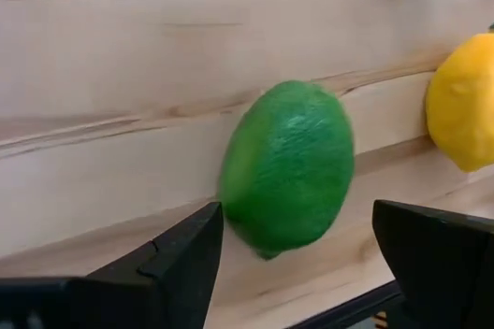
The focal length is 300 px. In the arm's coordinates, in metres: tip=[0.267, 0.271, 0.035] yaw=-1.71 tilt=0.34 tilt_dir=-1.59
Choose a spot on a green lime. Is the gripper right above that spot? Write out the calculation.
Green lime: pixel (289, 165)
Spot straight below the gripper: (298, 210)
Gap right in the picture ≈ -0.003 m
Gap up in the picture ≈ 0.017 m
Picture right, in the arm's axes = (cos(yaw), sin(yaw)) = (cos(-1.71), sin(-1.71)) = (-0.139, -0.990)
Picture up, in the arm's axes = (-sin(yaw), cos(yaw)) = (0.990, -0.139)
Move = gap right × picture right + gap up × picture up = -0.003 × (-0.139, -0.990) + 0.017 × (0.990, -0.139) = (0.017, 0.001) m
Goal = tip + move = (0.267, 0.271) + (0.017, 0.001) = (0.284, 0.272) m
Distance to move = √(0.017² + 0.001²) = 0.017 m
Lined up (within 0.02 m)? 0.017 < 0.02, so yes
